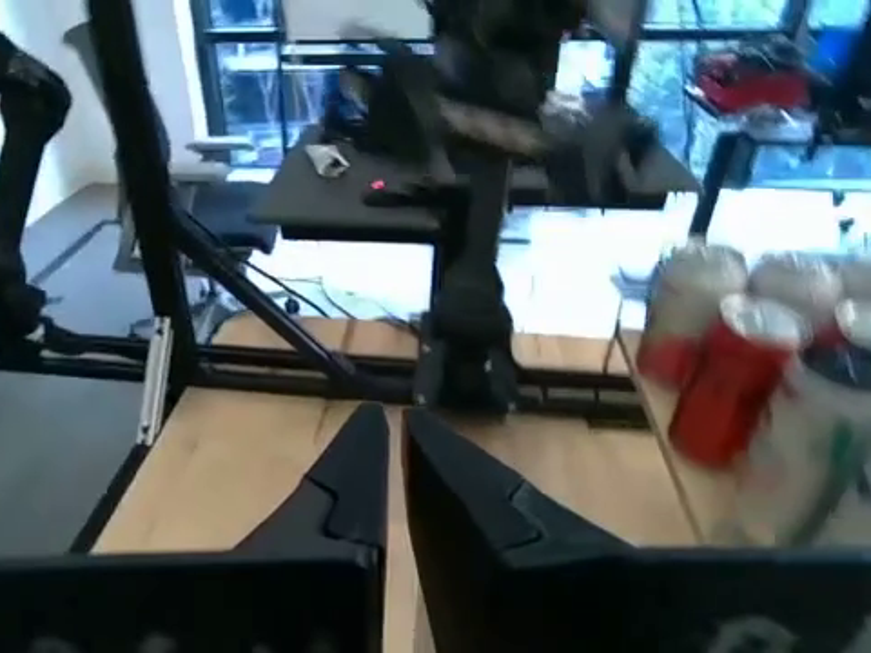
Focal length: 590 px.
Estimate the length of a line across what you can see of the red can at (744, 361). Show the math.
Real size ≈ 13.0 cm
Edges: (695, 461), (774, 302)
Size in pixels = √((774 − 695)² + (461 − 302)²) = 178 px
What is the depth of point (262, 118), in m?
3.52
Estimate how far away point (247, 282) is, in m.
0.68
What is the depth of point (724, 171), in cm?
228.6
